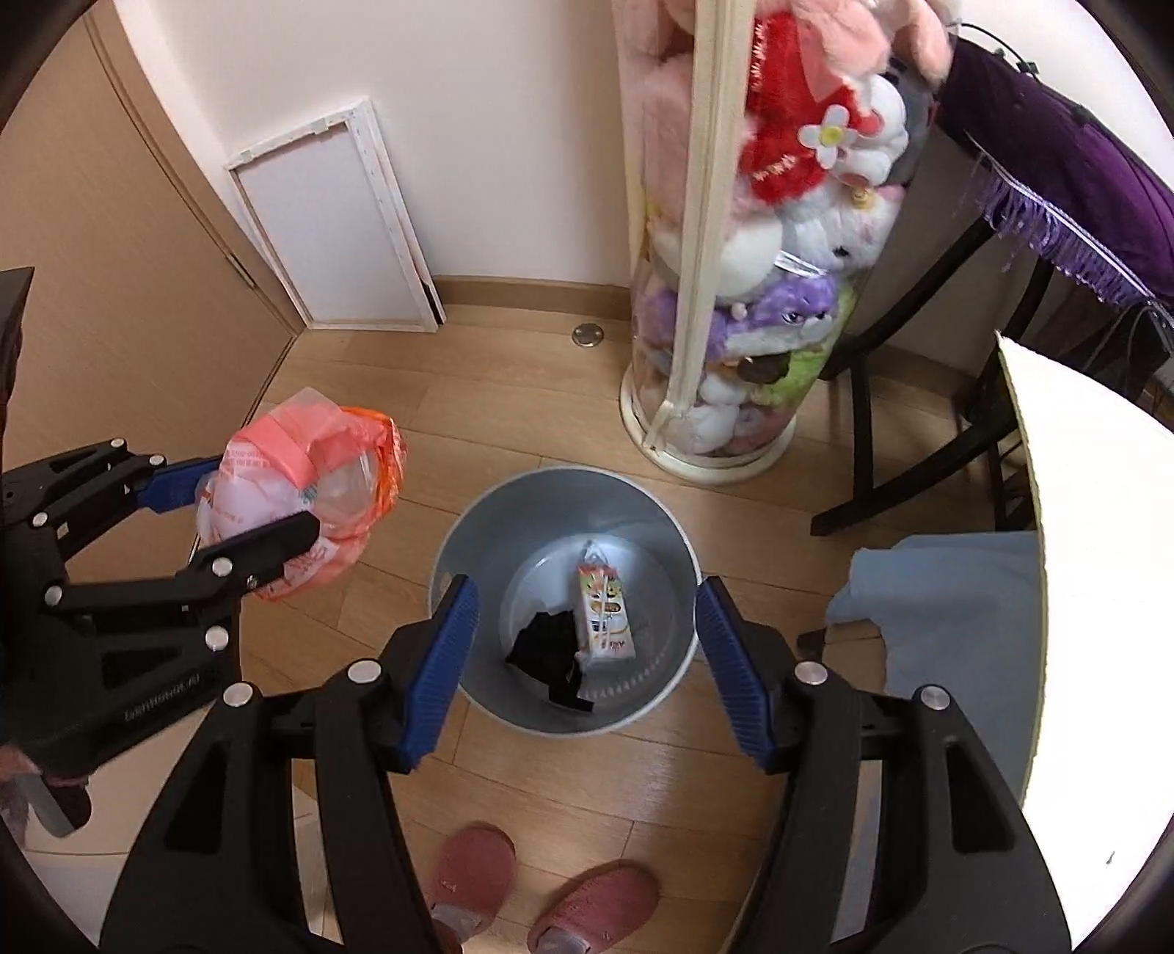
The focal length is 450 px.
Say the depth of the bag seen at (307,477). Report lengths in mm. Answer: About 136 millimeters from the camera.
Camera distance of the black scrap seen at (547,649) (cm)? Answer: Approximately 54.2 centimeters.
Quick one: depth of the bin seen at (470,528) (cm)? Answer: Somewhere near 39.9 centimeters.
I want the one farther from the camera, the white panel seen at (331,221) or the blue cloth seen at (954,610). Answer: It would be the white panel.
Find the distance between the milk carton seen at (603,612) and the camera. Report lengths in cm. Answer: I'd say 53.1 centimeters.
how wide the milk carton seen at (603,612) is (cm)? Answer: It's about 6.3 centimeters across.
